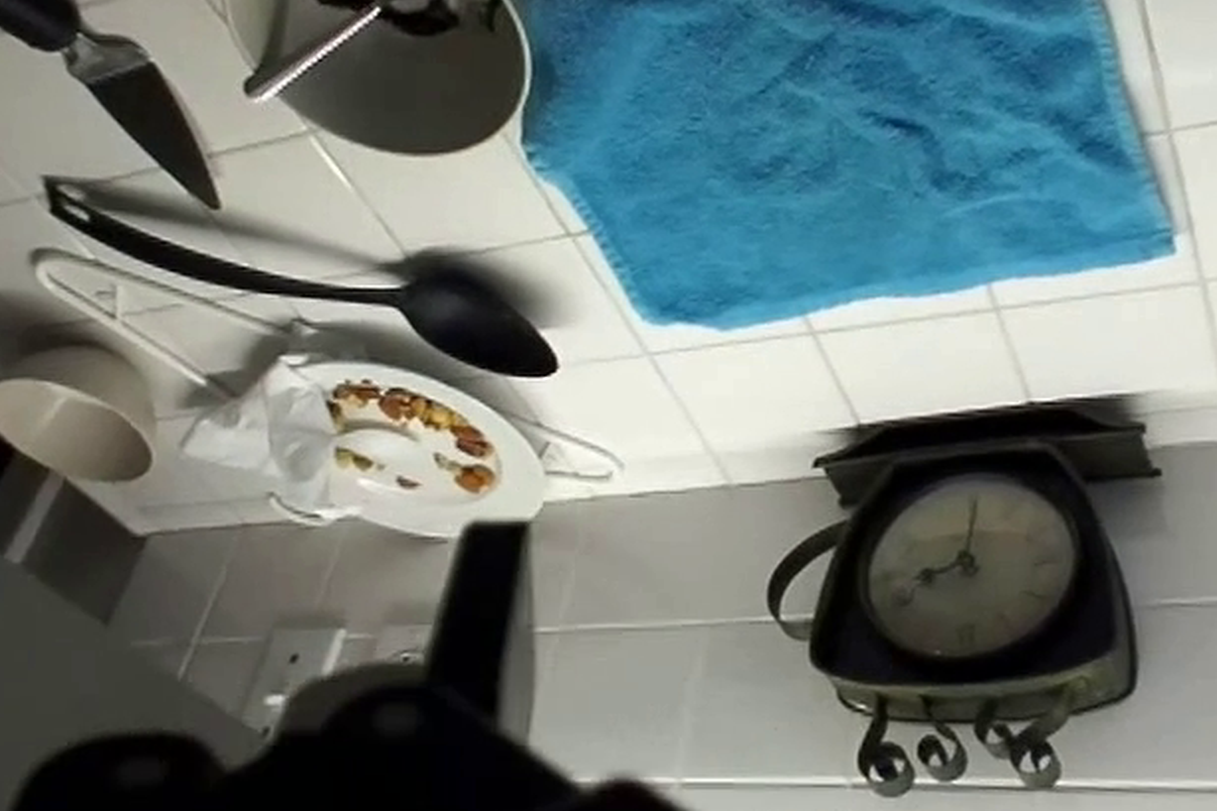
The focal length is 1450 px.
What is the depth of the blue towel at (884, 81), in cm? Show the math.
True size: about 30.2 cm
Opposite edges: (551, 182), (1105, 15)
Apparent size = sqrt((1105 - 551)^2 + (182 - 15)^2) = 579 px
Depth = focal length * true size / apparent size = 1450 * 30.2 / 579 = 75.6 cm
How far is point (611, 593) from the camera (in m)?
1.014
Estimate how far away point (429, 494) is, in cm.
108.3
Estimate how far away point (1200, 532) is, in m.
0.861
